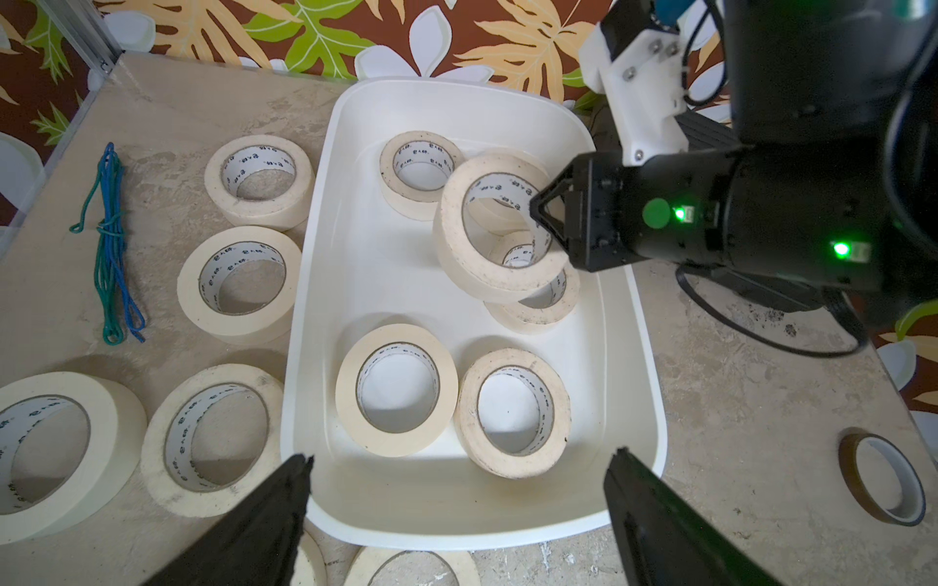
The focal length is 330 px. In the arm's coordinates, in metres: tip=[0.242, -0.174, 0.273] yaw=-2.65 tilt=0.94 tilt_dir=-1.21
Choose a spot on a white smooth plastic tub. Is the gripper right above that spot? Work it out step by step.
White smooth plastic tub: pixel (421, 501)
Going straight down, the gripper lands at: (417, 466)
Offset right in the picture ~ 0.004 m
Offset up in the picture ~ -0.026 m
Picture right, in the arm's axes = (cos(yaw), sin(yaw)) = (cos(-2.65), sin(-2.65)) = (-0.882, -0.472)
Picture up, in the arm's axes = (-sin(yaw), cos(yaw)) = (0.472, -0.882)
Move = offset right * picture right + offset up * picture up = 0.004 * (-0.882, -0.472) + (-0.026) * (0.472, -0.882) = (-0.016, 0.021) m
New position = tip + move = (0.242, -0.174) + (-0.016, 0.021) = (0.226, -0.153) m
Length of the move = sqrt((-0.016)**2 + 0.021**2) = 0.026 m
Lined up (within 0.02 m)? 0.026 >= 0.02, so no
